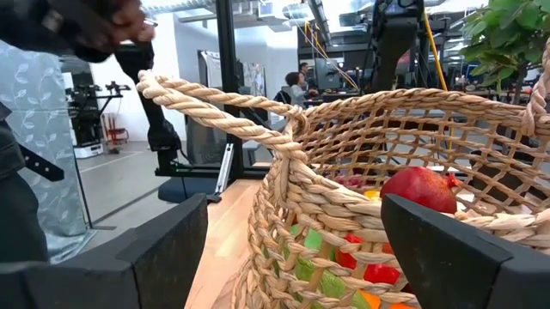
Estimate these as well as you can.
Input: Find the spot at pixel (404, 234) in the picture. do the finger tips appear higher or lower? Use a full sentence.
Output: In the picture, the finger tips appear higher than the spot at pixel (404, 234).
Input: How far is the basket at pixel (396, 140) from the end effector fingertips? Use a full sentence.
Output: The separation between the fingertips and the basket at pixel (396, 140) measures 333 millimetres.
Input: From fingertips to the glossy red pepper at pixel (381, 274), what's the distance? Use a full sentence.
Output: Right now, the glossy red pepper at pixel (381, 274) is 87 millimetres from the gripper tips.
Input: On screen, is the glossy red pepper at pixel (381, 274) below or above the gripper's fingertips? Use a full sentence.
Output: The glossy red pepper at pixel (381, 274) appears below the gripper's fingertips in the photo.
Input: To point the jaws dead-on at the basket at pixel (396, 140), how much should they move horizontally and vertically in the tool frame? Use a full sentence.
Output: In the gripper's own frame, pointing the fingers straight at the basket at pixel (396, 140) calls for a shift of 165 millimetres to the right and 62 millimetres down.
